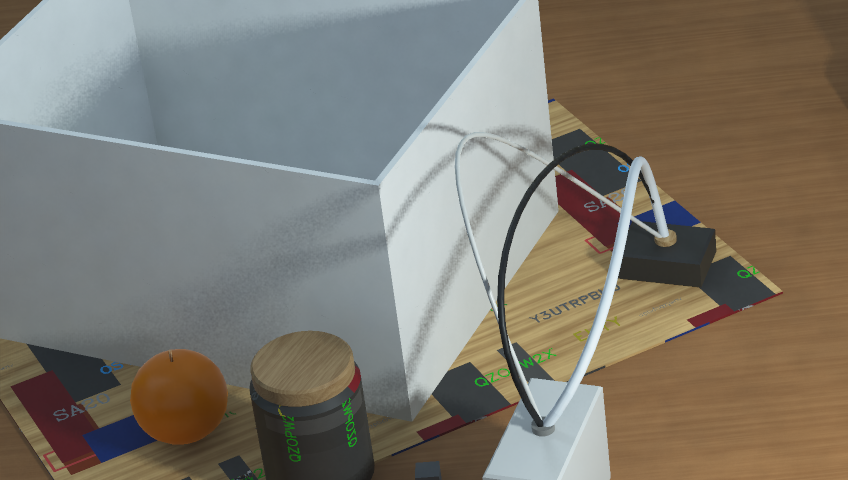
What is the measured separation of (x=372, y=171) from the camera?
2302 millimetres

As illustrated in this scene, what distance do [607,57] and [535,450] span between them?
694mm

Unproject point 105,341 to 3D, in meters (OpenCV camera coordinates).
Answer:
(-0.259, 0.082, 2.126)

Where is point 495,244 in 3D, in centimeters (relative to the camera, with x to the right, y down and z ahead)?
(5.8, 0.4, 212.6)

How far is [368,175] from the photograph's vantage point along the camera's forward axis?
2.307 metres

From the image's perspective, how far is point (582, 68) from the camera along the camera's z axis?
2439mm

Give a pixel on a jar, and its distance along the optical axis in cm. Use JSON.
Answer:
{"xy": [310, 409], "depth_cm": 189.9}

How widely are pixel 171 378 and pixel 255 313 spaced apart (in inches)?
3.42

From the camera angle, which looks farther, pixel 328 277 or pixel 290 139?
pixel 290 139

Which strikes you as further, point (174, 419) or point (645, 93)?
point (645, 93)

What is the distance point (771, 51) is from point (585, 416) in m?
0.669

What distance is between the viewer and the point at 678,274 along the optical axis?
212.8 cm

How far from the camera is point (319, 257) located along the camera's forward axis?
77.56 inches

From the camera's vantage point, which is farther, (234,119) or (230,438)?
(234,119)

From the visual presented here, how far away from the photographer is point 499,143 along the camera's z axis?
2100mm

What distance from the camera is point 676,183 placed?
7.428 ft

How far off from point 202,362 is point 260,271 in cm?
8.4

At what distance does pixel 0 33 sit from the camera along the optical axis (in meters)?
2.618
